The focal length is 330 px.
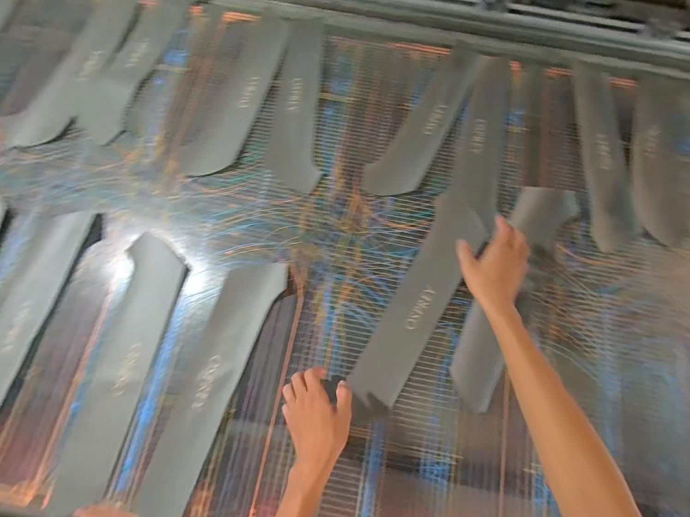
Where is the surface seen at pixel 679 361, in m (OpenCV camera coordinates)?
(0.623, 0.192, 0.606)

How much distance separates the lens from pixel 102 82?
2.401 feet

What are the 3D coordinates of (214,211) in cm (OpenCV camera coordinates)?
(-26.4, -9.5, 65.6)

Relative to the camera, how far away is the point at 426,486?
1.740ft

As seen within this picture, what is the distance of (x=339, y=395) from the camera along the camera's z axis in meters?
0.483

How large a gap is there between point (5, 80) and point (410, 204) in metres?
0.958

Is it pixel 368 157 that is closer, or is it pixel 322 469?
pixel 322 469

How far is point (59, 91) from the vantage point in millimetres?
727

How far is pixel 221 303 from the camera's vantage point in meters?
0.598

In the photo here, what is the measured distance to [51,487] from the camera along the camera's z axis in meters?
0.514

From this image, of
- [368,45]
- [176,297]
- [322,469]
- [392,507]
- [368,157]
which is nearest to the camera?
[322,469]

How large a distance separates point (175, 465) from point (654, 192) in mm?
1045

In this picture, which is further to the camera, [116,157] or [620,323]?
[116,157]

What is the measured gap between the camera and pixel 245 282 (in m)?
0.606

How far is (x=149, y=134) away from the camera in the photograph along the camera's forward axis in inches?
27.91

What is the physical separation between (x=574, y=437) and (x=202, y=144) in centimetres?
78.9

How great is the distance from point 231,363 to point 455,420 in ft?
1.313

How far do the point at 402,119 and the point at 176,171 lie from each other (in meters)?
0.499

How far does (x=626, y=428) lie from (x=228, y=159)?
0.904m

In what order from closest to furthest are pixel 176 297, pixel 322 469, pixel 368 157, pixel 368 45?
pixel 322 469 → pixel 176 297 → pixel 368 157 → pixel 368 45

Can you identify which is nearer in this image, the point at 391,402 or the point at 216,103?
the point at 391,402

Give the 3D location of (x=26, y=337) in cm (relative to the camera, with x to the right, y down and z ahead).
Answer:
(-55.7, 13.9, 56.9)

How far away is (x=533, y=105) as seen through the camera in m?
0.741
